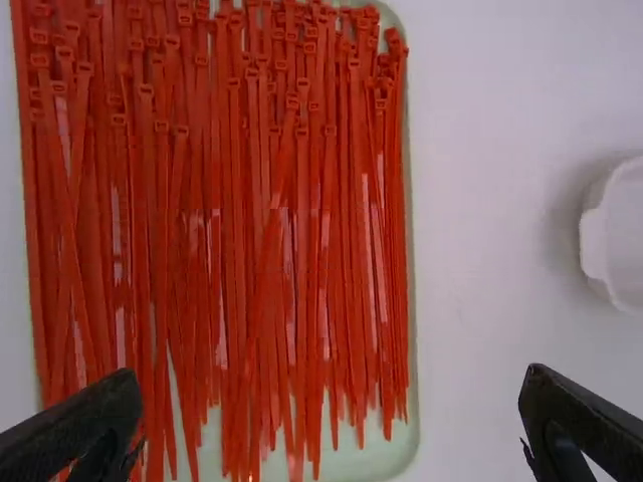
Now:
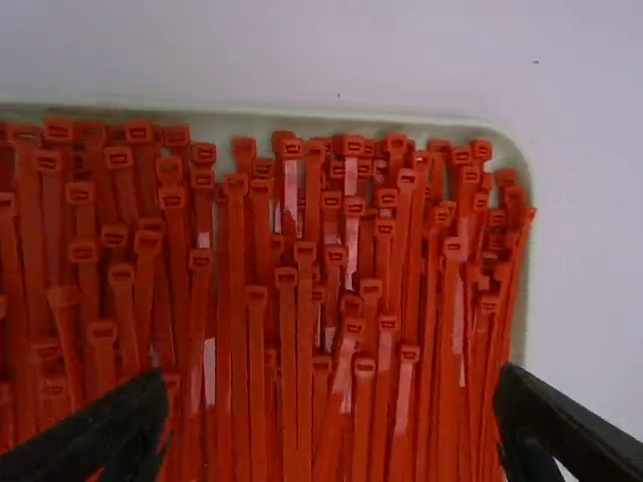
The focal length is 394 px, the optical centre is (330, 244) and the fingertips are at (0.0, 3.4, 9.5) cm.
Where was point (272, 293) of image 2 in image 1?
[243, 83]
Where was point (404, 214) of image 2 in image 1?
[322, 42]
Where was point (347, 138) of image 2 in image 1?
out of view
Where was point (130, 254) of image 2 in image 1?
[161, 49]
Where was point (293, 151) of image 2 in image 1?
[253, 0]
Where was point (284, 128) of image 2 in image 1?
out of view
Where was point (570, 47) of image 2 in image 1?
out of view
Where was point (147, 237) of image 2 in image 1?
[170, 39]
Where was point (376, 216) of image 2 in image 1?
[305, 43]
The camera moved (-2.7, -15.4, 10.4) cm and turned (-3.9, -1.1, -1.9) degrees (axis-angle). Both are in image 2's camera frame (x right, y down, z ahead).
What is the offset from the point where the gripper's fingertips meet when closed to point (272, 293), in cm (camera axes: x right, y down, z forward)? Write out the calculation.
In image 1: (243, 83)
Lens distortion: small
With the camera's turn undone = (243, 83) rotated by (3.9, 1.1, 1.9) degrees = (254, 49)
Disparity in y = 49 - 293 = -244 px
Pixels from centre = 49 - 244 = -195 px
Depth = (focal length * move down - pixels from centre * move ahead) / disparity = (394 * (-15.4) - (-195) * 10.4) / (-244) = (-6067.6 - (-2028)) / (-244) = -4039.6 / (-244) = 16.6 cm
Right of the camera = (x - centre x) * depth / focal length = (272 - 330) * 16.6 / 394 = -2.4 cm
Down from the camera = (y - centre y) * depth / focal length = (293 - 244) * 16.6 / 394 = 2.1 cm
From the fingertips = (right, down, depth) - fingertips = (-2.4, 2.1, 16.6) - (0.0, 3.4, 9.5) = (-2.4, -1.3, 7.1) cm
Would closing now pinch that exact spot? no
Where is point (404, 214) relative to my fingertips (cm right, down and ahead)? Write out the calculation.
In image 1: (322, 42)
Lens distortion: small
With the camera's turn undone = (322, 42) rotated by (3.9, 1.1, 1.9) degrees = (337, 7)
Disparity in y = 7 - 214 = -207 px
Pixels from centre = 7 - 244 = -237 px
Depth = (focal length * move down - pixels from centre * move ahead) / disparity = (394 * (-15.4) - (-237) * 10.4) / (-207) = (-6067.6 - (-2464.8)) / (-207) = -3602.8 / (-207) = 17.4 cm
Right of the camera = (x - centre x) * depth / focal length = (404 - 330) * 17.4 / 394 = 3.3 cm
Down from the camera = (y - centre y) * depth / focal length = (214 - 244) * 17.4 / 394 = -1.3 cm
From the fingertips = (right, down, depth) - fingertips = (3.3, -1.3, 17.4) - (0.0, 3.4, 9.5) = (3.3, -4.7, 7.9) cm
Would closing now pinch that exact spot? no
